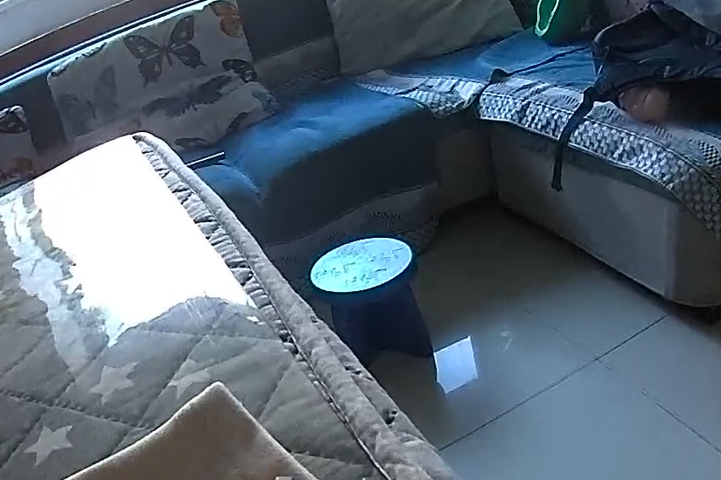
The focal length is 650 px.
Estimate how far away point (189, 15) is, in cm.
174.0
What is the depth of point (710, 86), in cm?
99.3
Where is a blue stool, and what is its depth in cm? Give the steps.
Location: (366, 277)
Edges: (356, 240), (380, 351)
Apparent size = sqrt((380 - 356)^2 + (351 - 240)^2) = 114 px
Actual size ≈ 22.4 cm
Distance from the camera = focal length * actual size / apparent size = 650 * 22.4 / 114 = 127.7 cm
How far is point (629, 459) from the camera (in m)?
0.95
